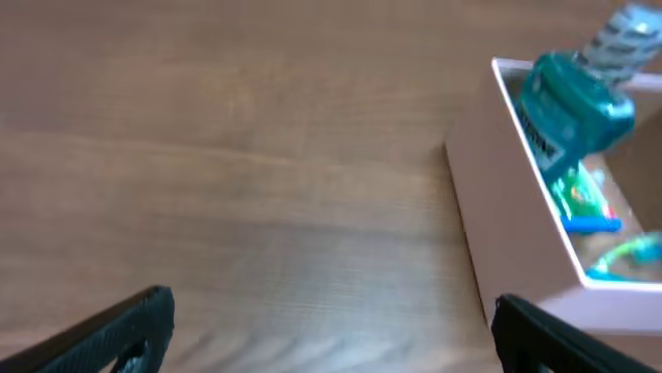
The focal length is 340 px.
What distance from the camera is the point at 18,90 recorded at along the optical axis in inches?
12.84

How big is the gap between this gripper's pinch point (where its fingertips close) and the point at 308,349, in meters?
0.156

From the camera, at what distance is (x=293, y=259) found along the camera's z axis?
0.264 metres

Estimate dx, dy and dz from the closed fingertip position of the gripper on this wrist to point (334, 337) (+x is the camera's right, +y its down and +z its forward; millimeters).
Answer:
(3, 71, 141)

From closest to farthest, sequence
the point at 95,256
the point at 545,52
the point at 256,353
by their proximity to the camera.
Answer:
the point at 256,353
the point at 95,256
the point at 545,52

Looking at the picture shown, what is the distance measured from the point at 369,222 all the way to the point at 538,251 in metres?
0.129

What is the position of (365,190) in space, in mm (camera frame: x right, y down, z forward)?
(31, 2, 310)

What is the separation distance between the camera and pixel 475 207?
0.280m

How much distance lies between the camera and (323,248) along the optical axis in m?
0.273

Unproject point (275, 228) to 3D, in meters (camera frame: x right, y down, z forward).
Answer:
(-0.047, 0.033, 0.277)

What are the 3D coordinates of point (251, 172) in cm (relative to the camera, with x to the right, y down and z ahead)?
(-7.3, -1.4, 30.5)

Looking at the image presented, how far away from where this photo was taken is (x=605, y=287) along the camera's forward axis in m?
0.170

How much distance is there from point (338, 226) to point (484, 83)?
0.170 metres

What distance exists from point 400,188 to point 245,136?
0.517ft

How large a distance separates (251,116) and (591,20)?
0.586 m

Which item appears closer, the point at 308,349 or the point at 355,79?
the point at 308,349

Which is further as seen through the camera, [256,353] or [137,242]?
[137,242]

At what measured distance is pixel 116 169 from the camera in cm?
29.0

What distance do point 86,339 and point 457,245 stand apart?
0.274m

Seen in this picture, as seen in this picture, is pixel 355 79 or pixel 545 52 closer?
pixel 355 79

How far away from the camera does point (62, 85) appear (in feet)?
1.106

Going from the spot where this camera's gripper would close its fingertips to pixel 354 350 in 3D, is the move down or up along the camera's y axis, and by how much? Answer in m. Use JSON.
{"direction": "down", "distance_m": 0.079}

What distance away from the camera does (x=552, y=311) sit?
0.205 meters

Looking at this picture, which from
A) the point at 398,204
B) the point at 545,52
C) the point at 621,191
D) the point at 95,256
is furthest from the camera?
the point at 545,52

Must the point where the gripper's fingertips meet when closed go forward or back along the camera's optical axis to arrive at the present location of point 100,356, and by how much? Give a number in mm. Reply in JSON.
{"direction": "back", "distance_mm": 28}

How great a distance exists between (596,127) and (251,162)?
0.858ft

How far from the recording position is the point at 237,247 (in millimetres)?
264
